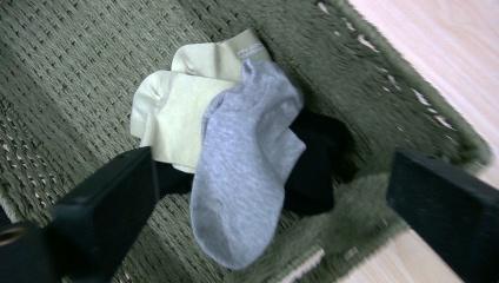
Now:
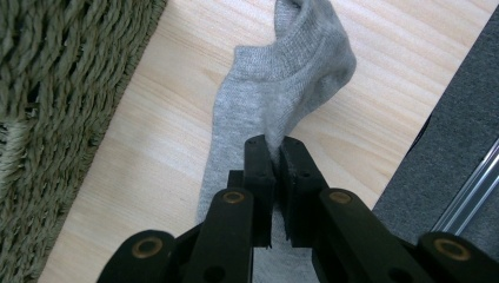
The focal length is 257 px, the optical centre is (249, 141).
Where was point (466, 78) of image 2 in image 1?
out of view
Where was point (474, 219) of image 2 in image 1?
out of view
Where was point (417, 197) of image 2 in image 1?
out of view
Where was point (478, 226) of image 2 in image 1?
out of view
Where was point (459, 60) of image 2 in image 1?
out of view
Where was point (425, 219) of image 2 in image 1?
out of view
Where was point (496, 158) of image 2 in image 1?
out of view
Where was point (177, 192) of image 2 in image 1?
out of view
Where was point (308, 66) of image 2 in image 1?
moved
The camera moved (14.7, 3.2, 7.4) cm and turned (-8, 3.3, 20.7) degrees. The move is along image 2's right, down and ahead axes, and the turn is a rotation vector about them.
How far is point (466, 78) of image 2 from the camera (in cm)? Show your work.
In image 1: out of view, so can't triangulate
Estimated depth ≈ 79.8 cm
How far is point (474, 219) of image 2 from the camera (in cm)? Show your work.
In image 1: out of view, so can't triangulate
Estimated depth ≈ 87.5 cm
